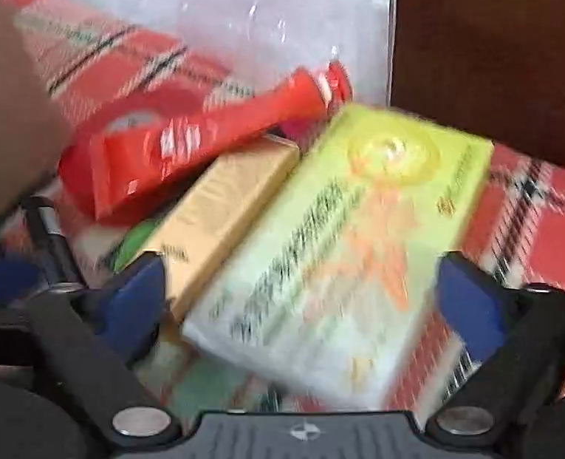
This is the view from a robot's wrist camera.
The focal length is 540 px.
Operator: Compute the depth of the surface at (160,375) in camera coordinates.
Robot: 18.3 centimetres
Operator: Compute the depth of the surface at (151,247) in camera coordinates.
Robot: 18.1 centimetres
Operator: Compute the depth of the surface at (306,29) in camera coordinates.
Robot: 28.0 centimetres
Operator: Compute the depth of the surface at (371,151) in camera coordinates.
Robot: 20.7 centimetres
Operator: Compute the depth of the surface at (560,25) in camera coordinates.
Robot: 18.8 centimetres
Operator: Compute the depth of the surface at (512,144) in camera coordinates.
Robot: 24.2 centimetres
